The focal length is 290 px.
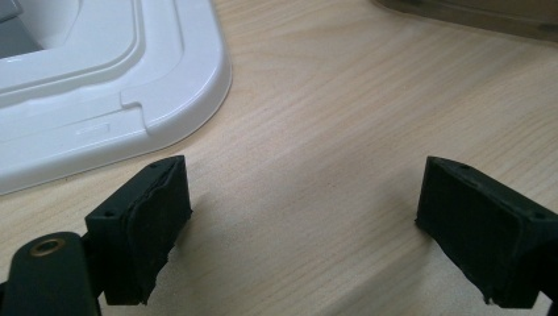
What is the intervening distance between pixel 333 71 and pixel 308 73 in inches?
0.47

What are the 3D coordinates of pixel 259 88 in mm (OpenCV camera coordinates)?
(-9, -32, 130)

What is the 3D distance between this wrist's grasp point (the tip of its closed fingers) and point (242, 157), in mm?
25

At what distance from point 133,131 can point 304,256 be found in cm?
7.7

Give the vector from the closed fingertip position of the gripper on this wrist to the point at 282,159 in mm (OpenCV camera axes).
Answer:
(-8, -7, 0)

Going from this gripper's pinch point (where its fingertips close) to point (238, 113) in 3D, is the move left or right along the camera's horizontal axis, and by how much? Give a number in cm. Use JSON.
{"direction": "left", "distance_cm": 2.7}

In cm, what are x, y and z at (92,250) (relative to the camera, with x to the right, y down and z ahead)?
(-4.0, 2.0, 6.0)

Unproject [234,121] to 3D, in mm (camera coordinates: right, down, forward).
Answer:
(-19, -16, 122)

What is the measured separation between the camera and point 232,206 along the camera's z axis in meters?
0.105

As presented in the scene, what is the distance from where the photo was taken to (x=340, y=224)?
102mm

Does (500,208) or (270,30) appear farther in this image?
(270,30)

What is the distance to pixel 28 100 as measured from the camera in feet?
0.389

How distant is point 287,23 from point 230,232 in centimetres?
11.2

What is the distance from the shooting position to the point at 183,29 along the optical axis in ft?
0.429

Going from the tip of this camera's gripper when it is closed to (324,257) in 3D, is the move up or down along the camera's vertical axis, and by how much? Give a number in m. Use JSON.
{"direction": "down", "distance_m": 0.026}

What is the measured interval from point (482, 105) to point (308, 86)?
78 mm

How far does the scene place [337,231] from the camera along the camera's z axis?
0.101m

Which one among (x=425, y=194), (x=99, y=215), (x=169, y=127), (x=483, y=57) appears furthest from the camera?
(x=483, y=57)

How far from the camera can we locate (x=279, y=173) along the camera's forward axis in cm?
11.1

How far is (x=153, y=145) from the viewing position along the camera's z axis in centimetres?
11.1

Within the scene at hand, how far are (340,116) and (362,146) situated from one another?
17 mm

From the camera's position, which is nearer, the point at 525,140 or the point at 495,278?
the point at 495,278

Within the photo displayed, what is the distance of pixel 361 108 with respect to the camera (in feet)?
0.411

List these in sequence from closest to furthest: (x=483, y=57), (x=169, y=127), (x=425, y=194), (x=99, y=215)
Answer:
1. (x=99, y=215)
2. (x=425, y=194)
3. (x=169, y=127)
4. (x=483, y=57)

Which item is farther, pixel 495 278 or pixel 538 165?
pixel 538 165

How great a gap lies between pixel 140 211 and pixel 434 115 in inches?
4.71

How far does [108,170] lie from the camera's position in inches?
4.36
